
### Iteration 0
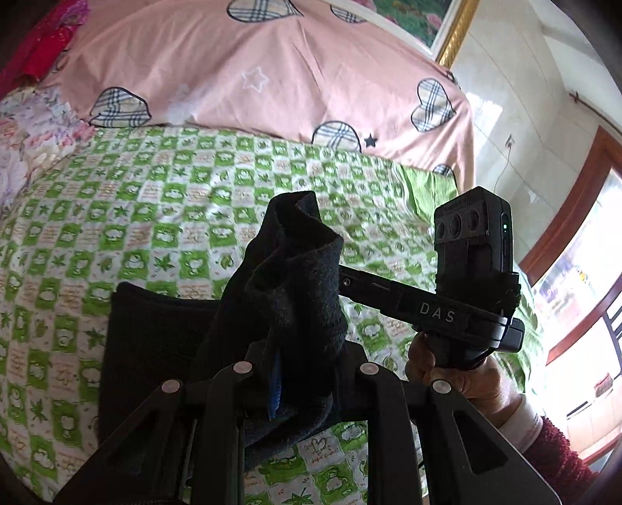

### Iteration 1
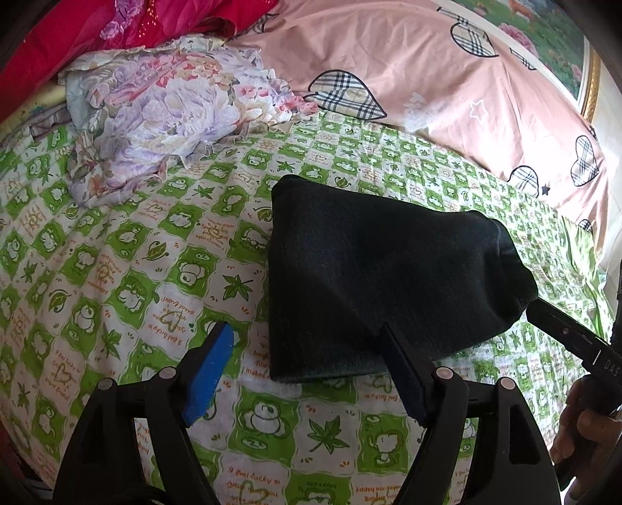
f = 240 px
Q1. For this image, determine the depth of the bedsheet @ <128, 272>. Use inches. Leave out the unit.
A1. 6.4

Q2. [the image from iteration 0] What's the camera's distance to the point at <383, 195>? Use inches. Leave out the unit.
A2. 22.4

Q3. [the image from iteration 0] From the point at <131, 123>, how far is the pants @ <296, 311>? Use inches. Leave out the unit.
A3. 22.2

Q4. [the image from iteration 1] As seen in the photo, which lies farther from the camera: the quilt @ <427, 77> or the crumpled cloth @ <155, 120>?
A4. quilt

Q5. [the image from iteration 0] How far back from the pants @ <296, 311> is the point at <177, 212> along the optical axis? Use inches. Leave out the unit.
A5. 9.0

